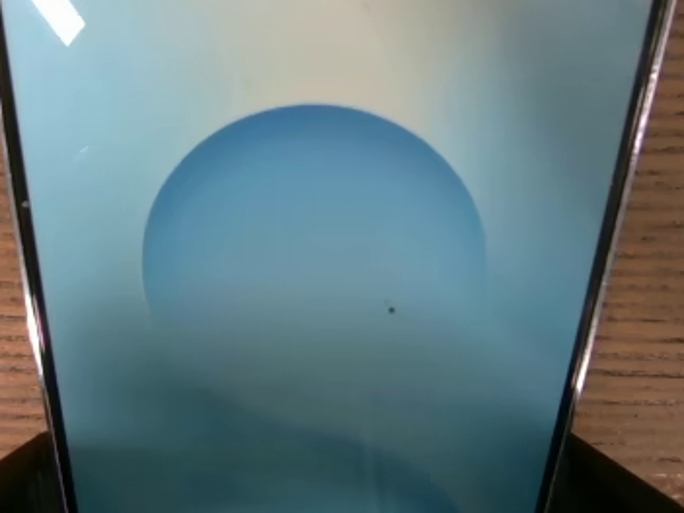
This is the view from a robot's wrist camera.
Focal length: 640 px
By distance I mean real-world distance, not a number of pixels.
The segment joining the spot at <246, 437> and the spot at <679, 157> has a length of 7 cm.
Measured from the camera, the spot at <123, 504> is 8 cm away.
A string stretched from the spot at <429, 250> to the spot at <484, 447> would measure 3 cm.
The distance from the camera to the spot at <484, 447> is 9 cm.
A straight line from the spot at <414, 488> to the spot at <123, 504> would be 4 cm long.
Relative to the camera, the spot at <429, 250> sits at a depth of 7 cm.
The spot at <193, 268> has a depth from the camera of 7 cm.
